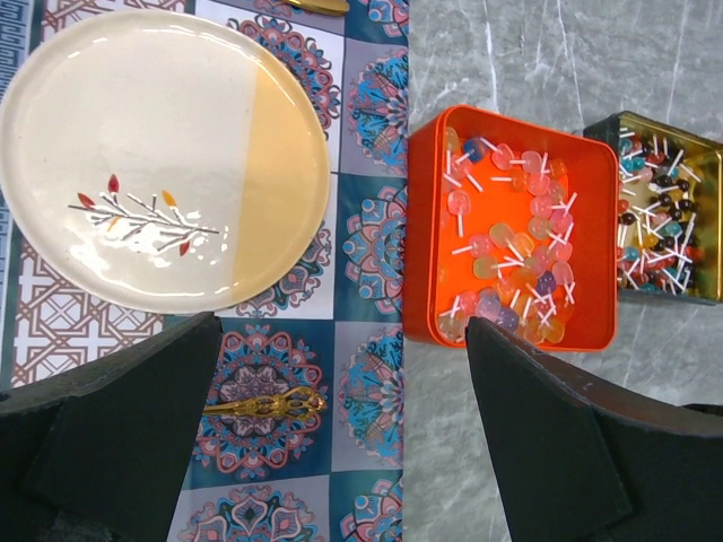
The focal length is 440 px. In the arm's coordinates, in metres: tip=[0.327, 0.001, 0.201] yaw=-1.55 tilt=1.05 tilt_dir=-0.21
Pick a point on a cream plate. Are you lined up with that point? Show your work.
Cream plate: pixel (164, 158)
Where the gripper would land if lowered straight down: (258, 325)
Error right in the picture ≈ -0.070 m
Error up in the picture ≈ 0.112 m
Picture right, in the arm's axes = (cos(yaw), sin(yaw)) = (cos(-1.55), sin(-1.55)) = (0.021, -1.000)
Picture up, in the arm's axes = (-sin(yaw), cos(yaw)) = (1.000, 0.021)
Move = error right × picture right + error up × picture up = -0.070 × (0.021, -1.000) + 0.112 × (1.000, 0.021) = (0.111, 0.072) m
New position = tip + move = (0.327, 0.001) + (0.111, 0.072) = (0.438, 0.073) m
Length of the move = √(0.111² + 0.072²) = 0.132 m
Lined up (within 0.02 m)? 0.132 ≥ 0.02, so no
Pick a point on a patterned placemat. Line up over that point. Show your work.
Patterned placemat: pixel (318, 479)
Where the gripper would land if lowered straight down: (258, 325)
Error right in the picture ≈ 0.050 m
Error up in the picture ≈ -0.114 m
Picture right, in the arm's axes = (cos(yaw), sin(yaw)) = (cos(-1.55), sin(-1.55)) = (0.021, -1.000)
Picture up, in the arm's axes = (-sin(yaw), cos(yaw)) = (1.000, 0.021)
Move = error right × picture right + error up × picture up = 0.050 × (0.021, -1.000) + (-0.114) × (1.000, 0.021) = (-0.113, -0.052) m
New position = tip + move = (0.327, 0.001) + (-0.113, -0.052) = (0.214, -0.051) m
Length of the move = √((-0.113)² + (-0.052)²) = 0.124 m
Lined up to begin with (within 0.02 m)? 0.124 ≥ 0.02, so no
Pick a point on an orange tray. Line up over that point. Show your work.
Orange tray: pixel (591, 160)
Where the gripper would land if lowered straight down: (258, 325)
Error right in the picture ≈ 0.290 m
Error up in the picture ≈ 0.155 m
Picture right, in the arm's axes = (cos(yaw), sin(yaw)) = (cos(-1.55), sin(-1.55)) = (0.021, -1.000)
Picture up, in the arm's axes = (-sin(yaw), cos(yaw)) = (1.000, 0.021)
Move = error right × picture right + error up × picture up = 0.290 × (0.021, -1.000) + 0.155 × (1.000, 0.021) = (0.161, -0.287) m
New position = tip + move = (0.327, 0.001) + (0.161, -0.287) = (0.488, -0.286) m
Length of the move = √(0.161² + (-0.287)²) = 0.329 m
Lined up to begin with (within 0.02 m)? 0.329 ≥ 0.02, so no
